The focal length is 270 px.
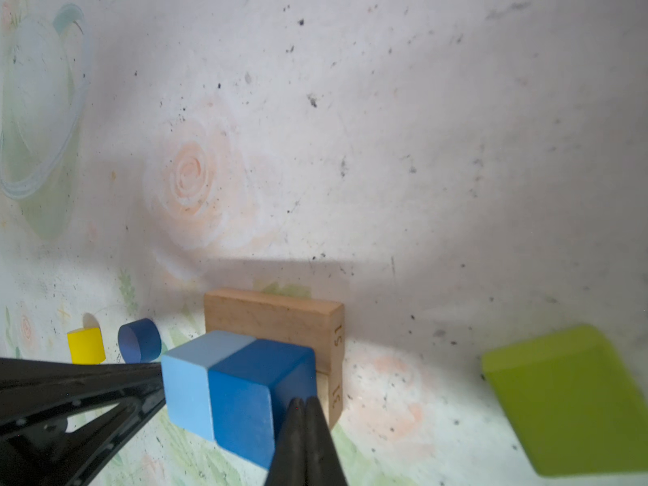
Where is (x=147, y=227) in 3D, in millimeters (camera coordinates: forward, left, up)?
(182, 124, 10)

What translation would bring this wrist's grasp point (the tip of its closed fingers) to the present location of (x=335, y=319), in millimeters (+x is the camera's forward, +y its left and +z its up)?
(21, -13, 25)

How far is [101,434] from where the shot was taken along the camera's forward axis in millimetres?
111

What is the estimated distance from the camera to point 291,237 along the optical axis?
0.424 feet

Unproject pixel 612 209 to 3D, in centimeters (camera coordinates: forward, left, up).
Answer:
(8.2, -7.9, 0.8)

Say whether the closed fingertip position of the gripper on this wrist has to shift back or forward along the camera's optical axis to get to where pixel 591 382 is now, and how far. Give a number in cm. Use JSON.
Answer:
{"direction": "back", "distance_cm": 1.7}

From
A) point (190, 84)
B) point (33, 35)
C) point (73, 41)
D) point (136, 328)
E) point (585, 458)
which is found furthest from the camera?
point (33, 35)

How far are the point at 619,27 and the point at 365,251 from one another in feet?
0.288

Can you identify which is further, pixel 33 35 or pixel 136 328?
pixel 33 35

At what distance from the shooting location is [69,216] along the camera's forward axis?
0.236 metres

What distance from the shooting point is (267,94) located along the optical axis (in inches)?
5.09

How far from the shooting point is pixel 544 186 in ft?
0.288

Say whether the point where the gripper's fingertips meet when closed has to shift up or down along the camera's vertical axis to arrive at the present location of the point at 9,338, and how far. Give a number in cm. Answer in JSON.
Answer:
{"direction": "down", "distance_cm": 7.7}

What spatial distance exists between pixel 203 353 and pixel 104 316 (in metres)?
0.183

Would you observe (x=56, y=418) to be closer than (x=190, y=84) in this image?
Yes

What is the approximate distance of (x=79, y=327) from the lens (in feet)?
0.812

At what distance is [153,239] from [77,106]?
13.5 centimetres

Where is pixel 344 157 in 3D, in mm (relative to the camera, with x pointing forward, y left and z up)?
(115, -8, 32)

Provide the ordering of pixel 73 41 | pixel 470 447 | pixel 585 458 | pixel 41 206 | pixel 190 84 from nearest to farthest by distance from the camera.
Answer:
pixel 585 458
pixel 470 447
pixel 190 84
pixel 73 41
pixel 41 206

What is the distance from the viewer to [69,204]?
23.4cm

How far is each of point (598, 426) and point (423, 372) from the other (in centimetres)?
4.7

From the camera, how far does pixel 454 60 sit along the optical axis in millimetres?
96

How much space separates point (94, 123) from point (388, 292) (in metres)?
0.246

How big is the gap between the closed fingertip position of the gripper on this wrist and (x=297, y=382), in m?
0.010

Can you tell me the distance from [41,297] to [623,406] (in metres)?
0.460

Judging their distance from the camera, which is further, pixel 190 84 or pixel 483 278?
pixel 190 84

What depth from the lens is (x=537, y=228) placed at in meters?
0.089
